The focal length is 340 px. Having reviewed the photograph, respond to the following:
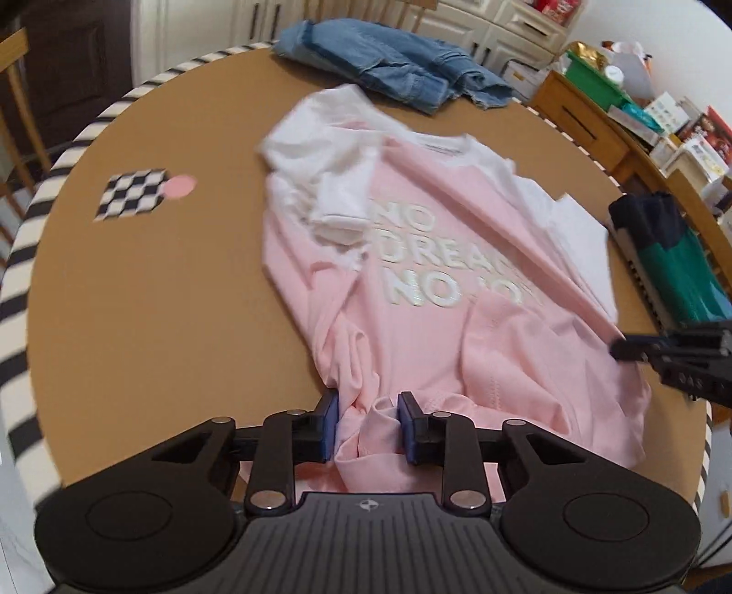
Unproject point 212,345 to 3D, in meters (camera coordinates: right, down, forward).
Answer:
(-0.073, 0.013, 0.148)

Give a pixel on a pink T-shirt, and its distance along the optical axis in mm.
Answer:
[438,255], 209 mm

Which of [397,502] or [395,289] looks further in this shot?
[395,289]

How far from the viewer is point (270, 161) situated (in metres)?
0.208

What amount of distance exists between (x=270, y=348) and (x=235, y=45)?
1144 millimetres

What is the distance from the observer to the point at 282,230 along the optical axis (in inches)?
7.06

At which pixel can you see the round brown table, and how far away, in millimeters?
[160, 292], 152 millimeters

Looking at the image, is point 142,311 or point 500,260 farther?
point 500,260

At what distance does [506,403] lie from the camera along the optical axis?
0.155 meters

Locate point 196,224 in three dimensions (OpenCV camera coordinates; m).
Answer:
(-0.101, -0.054, 0.177)

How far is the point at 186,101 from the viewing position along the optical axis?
242 mm

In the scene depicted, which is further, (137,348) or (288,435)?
(137,348)

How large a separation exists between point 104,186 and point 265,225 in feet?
0.421

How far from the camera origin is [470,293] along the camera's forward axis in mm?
200

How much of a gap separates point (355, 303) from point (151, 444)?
119mm

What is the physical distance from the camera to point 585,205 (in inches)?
14.28

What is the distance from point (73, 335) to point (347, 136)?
0.696 ft

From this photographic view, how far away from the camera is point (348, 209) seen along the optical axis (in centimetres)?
17.9

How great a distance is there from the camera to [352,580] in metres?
0.041
